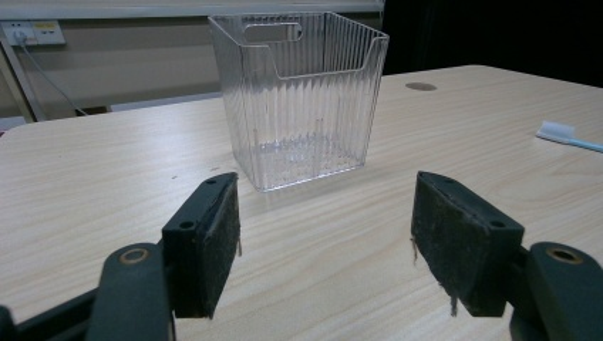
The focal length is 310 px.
**Question:** Say the depth of point (566, 155).
A: 18.8 in B: 11.4 in
**Answer:** B

**Question:** What's the distance from my viewpoint to point (283, 110)?
A: 7.9 in B: 4.2 in
**Answer:** A

**Question:** For this photo, is point (279, 137) or point (536, 252) closer to the camera?
A: point (279, 137) B: point (536, 252)
**Answer:** B

**Question:** How far off is point (438, 93) from point (279, 137)?
A: 13.9 in B: 30.3 in C: 65.7 in
**Answer:** A

**Question:** Depth check: is point (204, 117) in front of point (438, 93) from the camera's point of view?
A: No B: Yes
**Answer:** B

**Question:** How far is point (19, 239) from me, looking through this camera?
A: 7.2 in B: 24.1 in C: 13.2 in D: 44.1 in
**Answer:** A

**Question:** how far between point (283, 110) and point (536, 252)
A: 2.2 in B: 10.7 in C: 3.7 in D: 6.3 in
**Answer:** D

**Question:** Give me the direct distance from point (566, 155) to point (19, 239).
A: 36.4 in B: 17.2 in
**Answer:** B

